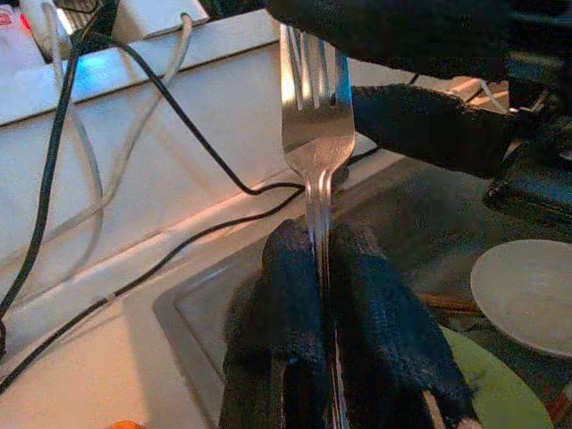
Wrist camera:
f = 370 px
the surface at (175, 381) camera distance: 28 centimeters
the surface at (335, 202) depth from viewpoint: 47 centimeters
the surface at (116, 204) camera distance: 40 centimeters
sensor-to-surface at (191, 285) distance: 39 centimeters
